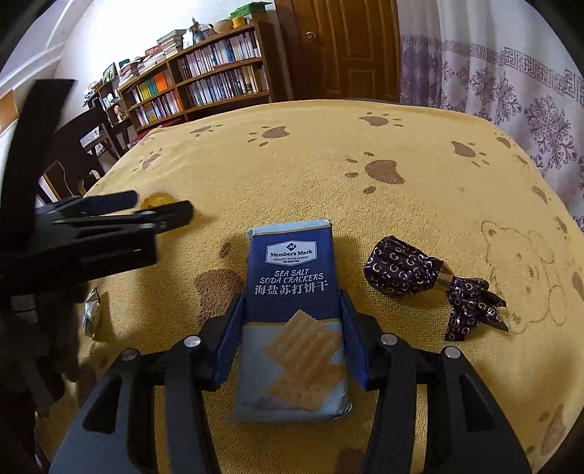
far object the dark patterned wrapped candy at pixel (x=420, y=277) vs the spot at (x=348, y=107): the spot at (x=348, y=107)
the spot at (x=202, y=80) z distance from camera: 130.6 cm
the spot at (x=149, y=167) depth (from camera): 30.0 cm
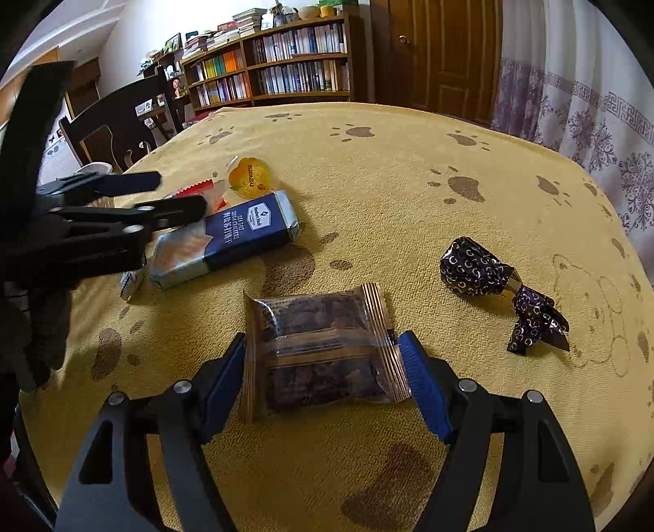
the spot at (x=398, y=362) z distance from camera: 11.1 cm
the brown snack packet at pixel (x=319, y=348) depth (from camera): 11.0 cm
